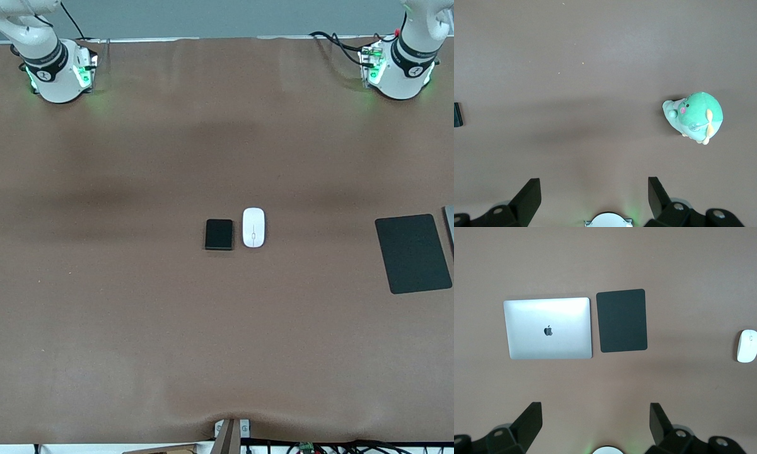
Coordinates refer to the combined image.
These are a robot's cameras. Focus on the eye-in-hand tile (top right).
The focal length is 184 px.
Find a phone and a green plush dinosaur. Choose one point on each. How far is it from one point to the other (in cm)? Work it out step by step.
Phone: at (456, 115), depth ≈ 60.4 cm
Green plush dinosaur: at (694, 116), depth ≈ 43.2 cm
Gap across the image ≈ 70.6 cm
Depth gap = 60.4 - 43.2 = 17.2 cm
Total distance = √(gap across the image² + depth gap²) = √(70.6² + 17.2²) = 72.7 cm
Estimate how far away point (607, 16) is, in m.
0.536
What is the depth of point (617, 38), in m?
0.551
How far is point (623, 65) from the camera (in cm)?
57.0
